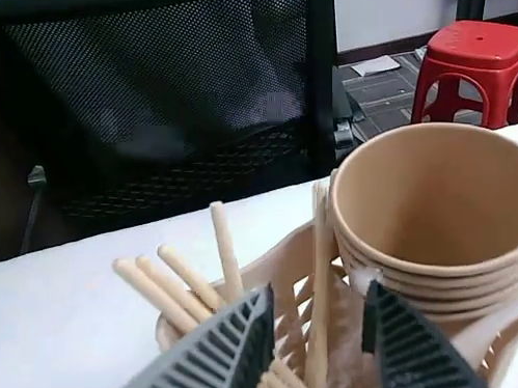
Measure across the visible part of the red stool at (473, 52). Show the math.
Real span ≈ 27.0 cm
Opposite edges: (469, 109), (476, 21)
Span in pixels = √((476 - 469)² + (109 - 21)²) = 88 px
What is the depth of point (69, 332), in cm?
36.7
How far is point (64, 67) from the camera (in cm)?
51.9
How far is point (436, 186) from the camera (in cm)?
20.8
